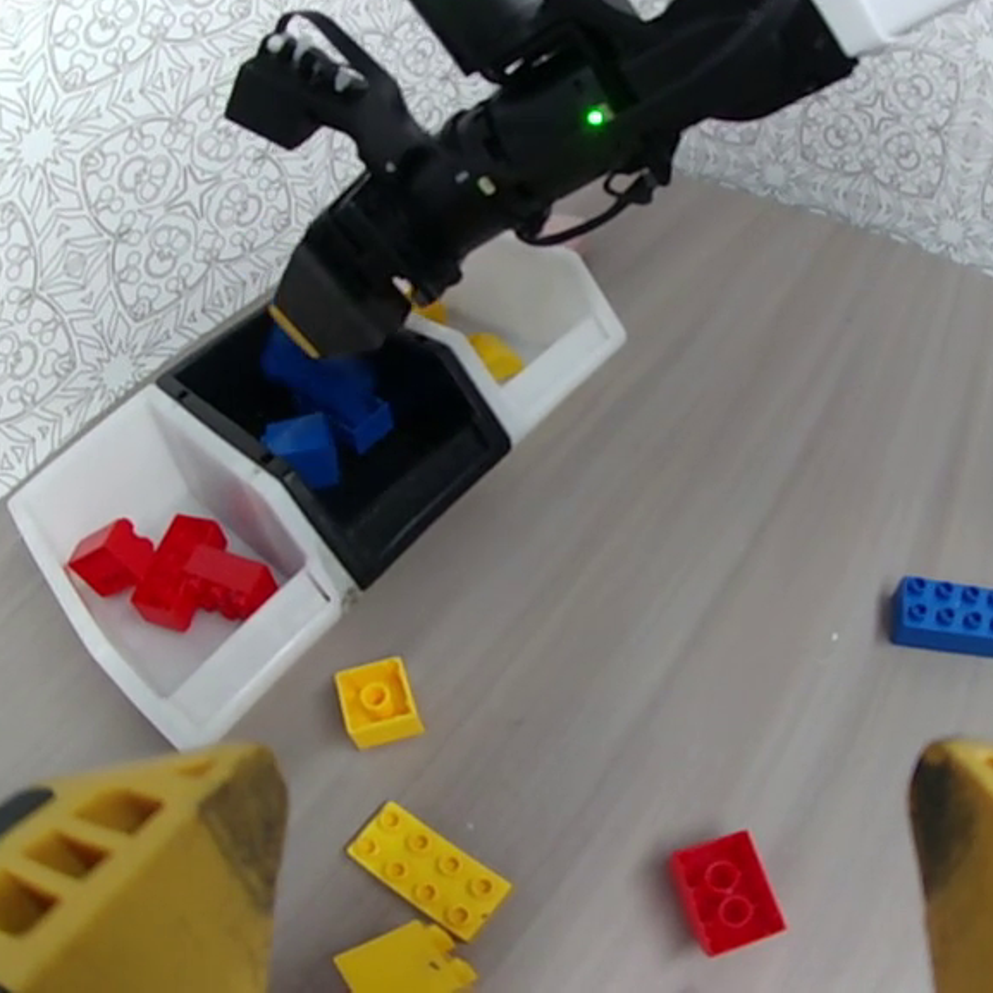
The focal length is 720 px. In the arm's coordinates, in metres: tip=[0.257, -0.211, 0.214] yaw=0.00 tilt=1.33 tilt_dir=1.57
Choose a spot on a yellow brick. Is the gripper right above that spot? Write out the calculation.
Yellow brick: at (412, 957)
Spot straight below the gripper: (599, 960)
Error right in the image ≈ -0.068 m
Error up in the image ≈ -0.007 m
Image right, in the arm's axes = (cos(yaw), sin(yaw)) = (cos(0.00), sin(0.00)) = (1.000, 0.000)
Image up, in the arm's axes = (-sin(yaw), cos(yaw)) = (0.000, 1.000)
Move = error right * image right + error up * image up = -0.068 * (1.000, 0.000) + (-0.007) * (0.000, 1.000) = (-0.068, -0.007) m
New position = tip + move = (0.257, -0.211) + (-0.068, -0.007) = (0.189, -0.218) m
Distance to move = sqrt((-0.068)^2 + (-0.007)^2) = 0.068 m
Lined up (within 0.02 m)? 0.068 >= 0.02, so no
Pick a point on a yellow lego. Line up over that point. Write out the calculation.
Yellow lego: at (398, 849)
Spot straight below the gripper: (599, 960)
Error right in the image ≈ -0.082 m
Error up in the image ≈ 0.045 m
Image right, in the arm's axes = (cos(yaw), sin(yaw)) = (cos(0.00), sin(0.00)) = (1.000, 0.000)
Image up, in the arm's axes = (-sin(yaw), cos(yaw)) = (0.000, 1.000)
Move = error right * image right + error up * image up = -0.082 * (1.000, 0.000) + 0.045 * (0.000, 1.000) = (-0.082, 0.045) m
New position = tip + move = (0.257, -0.211) + (-0.082, 0.045) = (0.175, -0.166) m
Distance to move = sqrt((-0.082)^2 + 0.045^2) = 0.094 m
Lined up already (within 0.02 m)? 0.094 >= 0.02, so no
